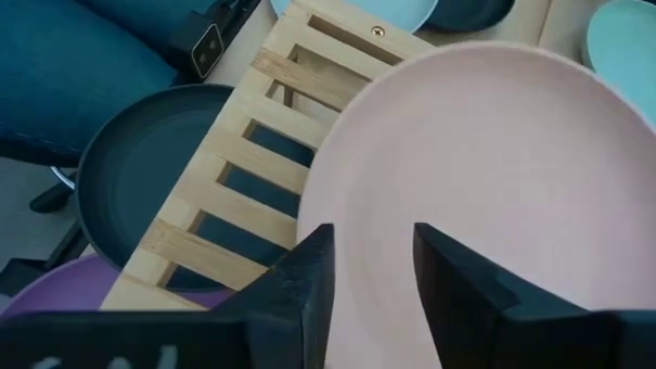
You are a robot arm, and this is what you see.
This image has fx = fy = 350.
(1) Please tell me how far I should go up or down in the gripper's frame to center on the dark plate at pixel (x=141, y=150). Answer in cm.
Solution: 2.9 cm down
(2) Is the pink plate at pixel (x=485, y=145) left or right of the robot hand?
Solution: right
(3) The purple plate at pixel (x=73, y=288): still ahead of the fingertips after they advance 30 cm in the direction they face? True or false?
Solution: false
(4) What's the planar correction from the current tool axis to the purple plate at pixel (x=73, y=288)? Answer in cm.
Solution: 22.3 cm left / 12.2 cm down
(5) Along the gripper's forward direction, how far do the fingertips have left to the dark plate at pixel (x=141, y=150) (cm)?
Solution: 19.0 cm
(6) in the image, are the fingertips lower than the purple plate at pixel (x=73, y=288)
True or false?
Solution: false
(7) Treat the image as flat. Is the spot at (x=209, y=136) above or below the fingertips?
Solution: above
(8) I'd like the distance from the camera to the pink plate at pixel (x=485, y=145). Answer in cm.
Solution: 17.6 cm
